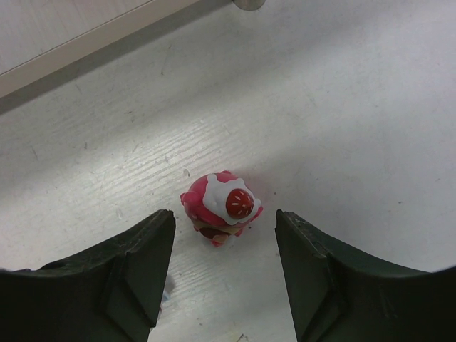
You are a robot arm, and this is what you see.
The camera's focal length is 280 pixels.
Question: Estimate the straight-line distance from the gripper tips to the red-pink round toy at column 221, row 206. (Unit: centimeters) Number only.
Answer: 2.5

